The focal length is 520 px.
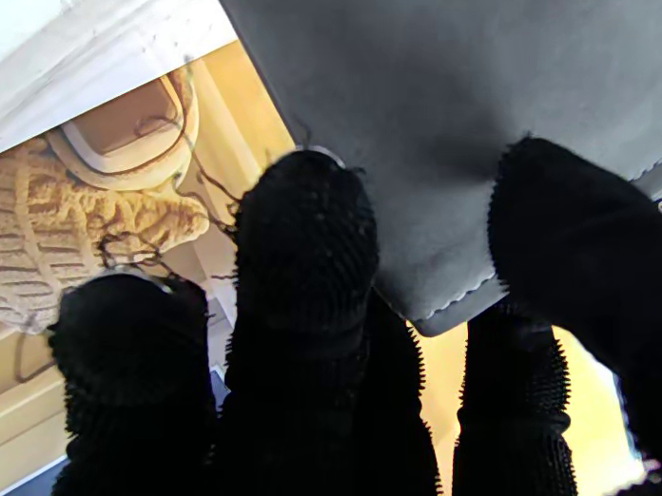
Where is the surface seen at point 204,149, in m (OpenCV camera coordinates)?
(-0.117, -0.092, 0.506)

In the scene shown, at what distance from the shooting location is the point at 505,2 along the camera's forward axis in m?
0.110

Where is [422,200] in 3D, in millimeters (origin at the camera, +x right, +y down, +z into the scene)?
(21, -11, 119)

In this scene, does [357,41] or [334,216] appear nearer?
[334,216]

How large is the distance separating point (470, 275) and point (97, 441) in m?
0.085

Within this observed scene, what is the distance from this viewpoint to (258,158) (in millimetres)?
508

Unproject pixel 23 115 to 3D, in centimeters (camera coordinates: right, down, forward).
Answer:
(-23.2, -10.0, 41.7)

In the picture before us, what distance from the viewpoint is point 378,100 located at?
113 mm

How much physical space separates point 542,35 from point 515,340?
7.0 centimetres

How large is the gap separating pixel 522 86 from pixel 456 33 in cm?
1.9

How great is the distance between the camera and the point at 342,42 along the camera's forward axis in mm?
111

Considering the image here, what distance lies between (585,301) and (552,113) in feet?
0.217

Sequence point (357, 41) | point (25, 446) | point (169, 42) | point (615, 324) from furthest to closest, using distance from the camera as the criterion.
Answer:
1. point (25, 446)
2. point (169, 42)
3. point (357, 41)
4. point (615, 324)

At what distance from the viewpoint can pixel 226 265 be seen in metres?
0.498

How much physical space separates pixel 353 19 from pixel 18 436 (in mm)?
510

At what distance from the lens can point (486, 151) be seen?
116mm

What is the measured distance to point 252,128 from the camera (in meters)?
0.510

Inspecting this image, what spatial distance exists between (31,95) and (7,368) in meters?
0.242

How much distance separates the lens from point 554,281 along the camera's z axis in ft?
0.232

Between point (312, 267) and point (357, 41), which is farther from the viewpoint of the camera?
point (357, 41)

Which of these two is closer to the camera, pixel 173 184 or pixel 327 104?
pixel 327 104

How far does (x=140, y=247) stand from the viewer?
1.610 ft

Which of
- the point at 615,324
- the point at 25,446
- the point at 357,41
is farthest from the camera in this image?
the point at 25,446
